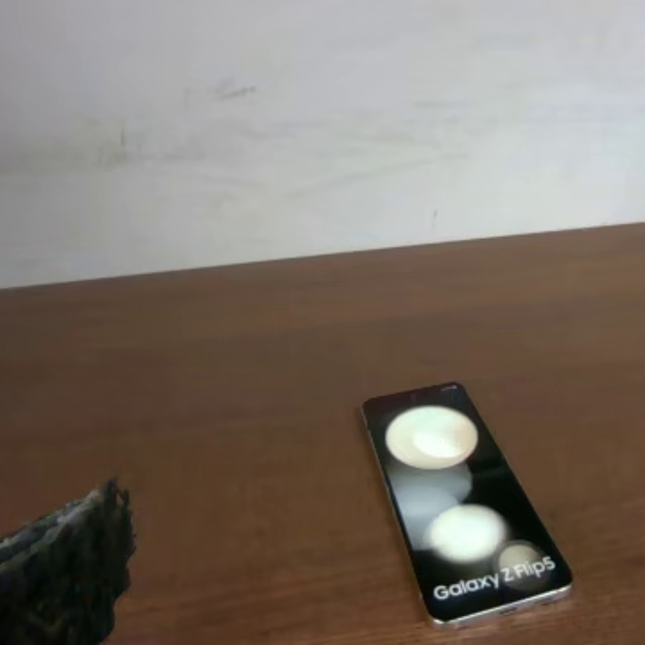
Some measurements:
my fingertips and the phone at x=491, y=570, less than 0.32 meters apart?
yes
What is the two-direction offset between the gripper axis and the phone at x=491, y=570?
0.039 meters to the right; 0.153 meters down
